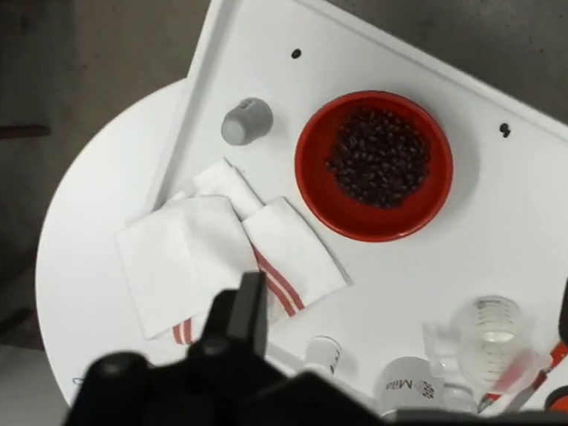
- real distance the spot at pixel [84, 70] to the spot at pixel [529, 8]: 1.158m
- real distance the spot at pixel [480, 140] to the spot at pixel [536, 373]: 0.304m
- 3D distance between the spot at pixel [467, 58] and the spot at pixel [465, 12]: 0.098m
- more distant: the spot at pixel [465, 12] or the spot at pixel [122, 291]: The spot at pixel [465, 12]
